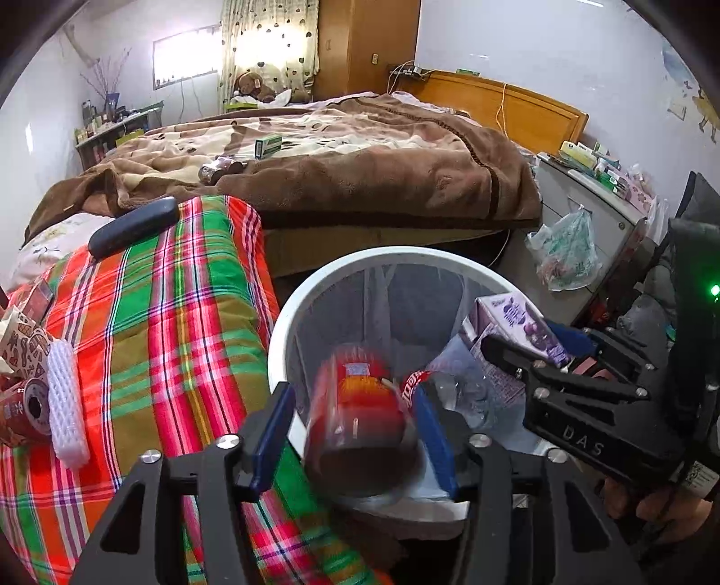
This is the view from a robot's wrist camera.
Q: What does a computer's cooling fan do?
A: It moves air through the computer to carry heat away from its parts.
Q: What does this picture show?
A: A black gripper with blue pads holds a blurry red container over a white-rimmed bin in a bedroom, beside a surface covered in colorful plaid cloth.
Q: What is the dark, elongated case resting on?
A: The plaid cloth
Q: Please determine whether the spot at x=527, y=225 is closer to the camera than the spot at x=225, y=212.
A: no
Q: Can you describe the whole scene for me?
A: This is a cluttered bedroom with a large bed covered by a brown and beige blanket, a wooden headboard and a curtained window at the back. In front, a bright plaid cloth with several items on it lies beside a bin with a white rim. Black gripper jaws reach in from the bottom, and another black device marked DAS is on the right.
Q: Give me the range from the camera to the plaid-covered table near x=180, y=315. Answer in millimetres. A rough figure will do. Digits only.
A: 191
